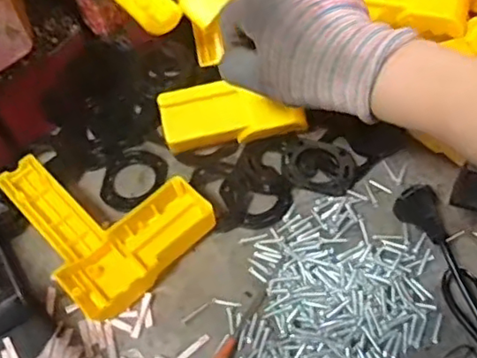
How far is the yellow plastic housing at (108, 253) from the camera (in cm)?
44.5
